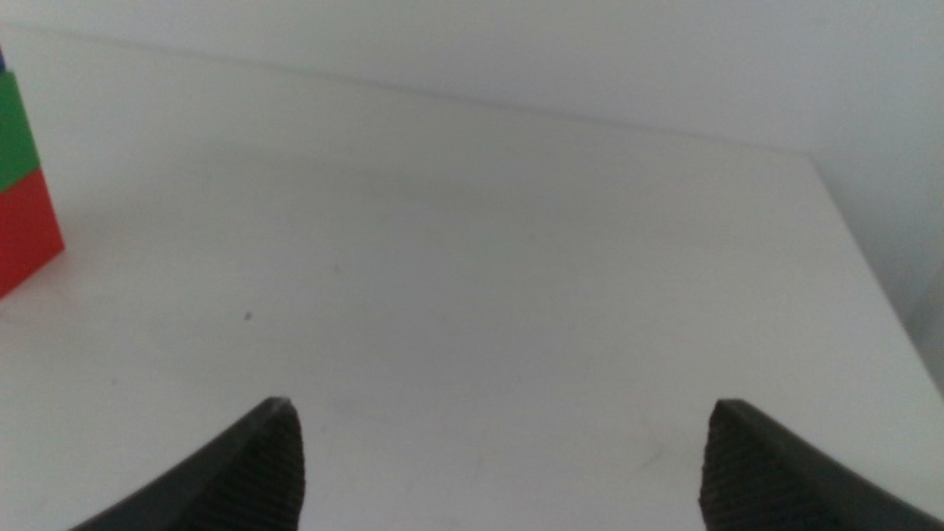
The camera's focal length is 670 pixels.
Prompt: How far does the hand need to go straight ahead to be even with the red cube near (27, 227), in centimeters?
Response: 23.7

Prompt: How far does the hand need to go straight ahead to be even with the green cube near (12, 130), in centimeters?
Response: 22.9

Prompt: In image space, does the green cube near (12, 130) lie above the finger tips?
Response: yes

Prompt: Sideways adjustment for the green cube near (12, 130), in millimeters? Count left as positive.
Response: +233

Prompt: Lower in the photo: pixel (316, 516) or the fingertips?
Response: pixel (316, 516)

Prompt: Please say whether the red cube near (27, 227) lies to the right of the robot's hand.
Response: no

